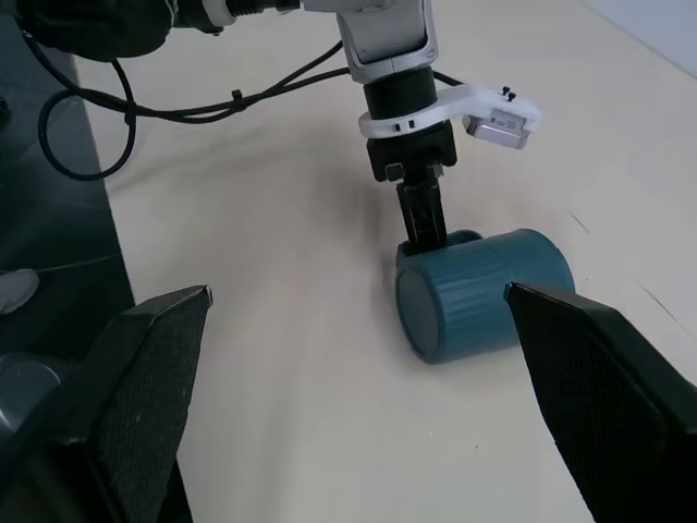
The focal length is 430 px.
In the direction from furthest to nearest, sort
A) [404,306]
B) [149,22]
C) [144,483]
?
[404,306]
[149,22]
[144,483]

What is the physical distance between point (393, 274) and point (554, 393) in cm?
26.1

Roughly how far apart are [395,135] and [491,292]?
11.1cm

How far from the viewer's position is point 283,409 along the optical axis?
0.28 meters

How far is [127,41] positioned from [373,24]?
0.427ft

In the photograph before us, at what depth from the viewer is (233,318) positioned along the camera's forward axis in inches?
12.27

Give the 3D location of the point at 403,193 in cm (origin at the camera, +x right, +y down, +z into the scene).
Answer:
(4.1, -4.5, 28.6)

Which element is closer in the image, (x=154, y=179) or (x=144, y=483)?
(x=144, y=483)

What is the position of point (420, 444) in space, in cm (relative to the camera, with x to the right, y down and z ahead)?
(4.9, 11.4, 26.7)

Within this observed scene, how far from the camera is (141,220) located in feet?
1.19

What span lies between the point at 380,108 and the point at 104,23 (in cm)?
15.3

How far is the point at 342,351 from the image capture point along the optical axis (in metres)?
0.30

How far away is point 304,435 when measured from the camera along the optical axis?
26.9 centimetres

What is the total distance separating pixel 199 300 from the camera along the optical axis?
9.5cm

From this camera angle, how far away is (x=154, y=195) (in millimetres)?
378

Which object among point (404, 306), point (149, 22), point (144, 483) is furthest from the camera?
point (404, 306)

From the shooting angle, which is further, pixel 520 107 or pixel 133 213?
pixel 133 213

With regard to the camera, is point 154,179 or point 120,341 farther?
point 154,179

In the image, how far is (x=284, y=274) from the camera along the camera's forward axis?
0.34 metres

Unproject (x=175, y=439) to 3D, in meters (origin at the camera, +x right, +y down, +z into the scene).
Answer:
(-0.030, 0.033, 0.078)

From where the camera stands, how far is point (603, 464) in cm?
6.7
